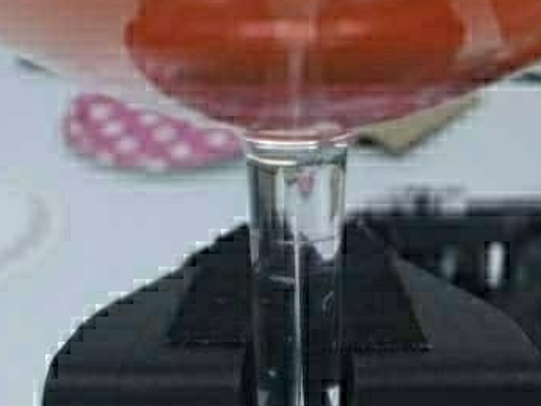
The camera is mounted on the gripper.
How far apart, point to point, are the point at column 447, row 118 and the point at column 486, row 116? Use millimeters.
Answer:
48
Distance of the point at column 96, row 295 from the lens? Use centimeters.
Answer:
73.8
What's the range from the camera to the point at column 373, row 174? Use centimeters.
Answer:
90.3
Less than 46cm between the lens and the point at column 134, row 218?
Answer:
No
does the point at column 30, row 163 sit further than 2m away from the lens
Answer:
No
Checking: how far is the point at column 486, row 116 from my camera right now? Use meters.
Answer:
1.017
